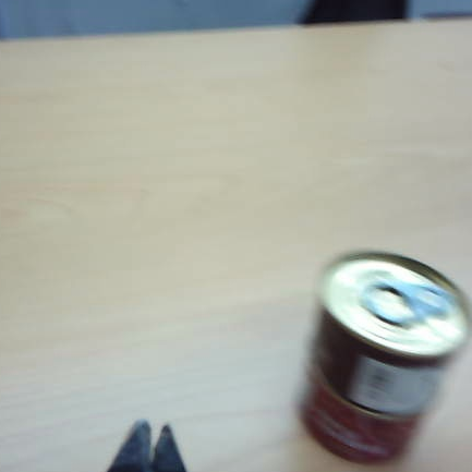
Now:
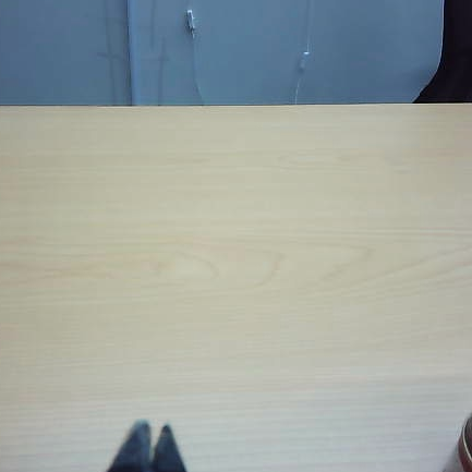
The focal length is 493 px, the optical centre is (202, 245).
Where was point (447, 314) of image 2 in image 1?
[306, 232]
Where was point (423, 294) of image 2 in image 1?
[285, 216]
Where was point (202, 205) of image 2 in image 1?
[60, 145]
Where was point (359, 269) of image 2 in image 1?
[224, 198]
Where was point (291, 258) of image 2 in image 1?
[156, 193]
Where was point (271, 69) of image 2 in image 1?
out of view
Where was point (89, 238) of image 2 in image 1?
out of view
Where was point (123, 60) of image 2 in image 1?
out of view
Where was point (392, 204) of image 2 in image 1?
[259, 129]
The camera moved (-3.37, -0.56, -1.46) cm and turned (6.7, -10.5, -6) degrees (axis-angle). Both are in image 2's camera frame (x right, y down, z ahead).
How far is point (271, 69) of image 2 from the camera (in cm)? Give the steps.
Match in image 1: out of view, so can't triangulate
Depth by eye ≈ 191.6 cm
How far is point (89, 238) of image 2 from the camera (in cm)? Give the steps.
Match in image 1: out of view, so can't triangulate
Depth by eye ≈ 41.0 cm
